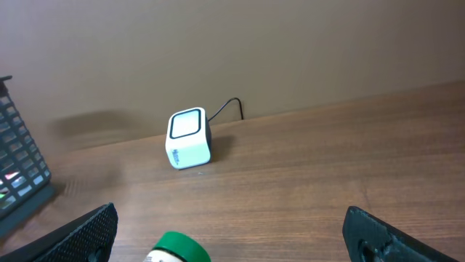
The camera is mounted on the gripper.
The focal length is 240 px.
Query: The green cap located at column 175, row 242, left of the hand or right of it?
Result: left
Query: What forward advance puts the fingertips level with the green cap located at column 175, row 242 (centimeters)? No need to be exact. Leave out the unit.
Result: 10
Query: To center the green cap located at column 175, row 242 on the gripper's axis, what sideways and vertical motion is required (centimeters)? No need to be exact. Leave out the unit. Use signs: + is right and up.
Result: -6, -14
